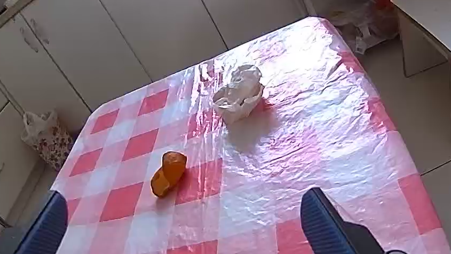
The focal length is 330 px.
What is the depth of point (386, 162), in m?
0.241
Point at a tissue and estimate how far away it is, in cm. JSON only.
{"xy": [239, 98], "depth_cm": 39.8}
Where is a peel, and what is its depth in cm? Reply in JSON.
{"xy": [167, 173], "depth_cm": 36.6}
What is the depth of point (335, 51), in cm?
41.0
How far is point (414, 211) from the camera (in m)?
0.190
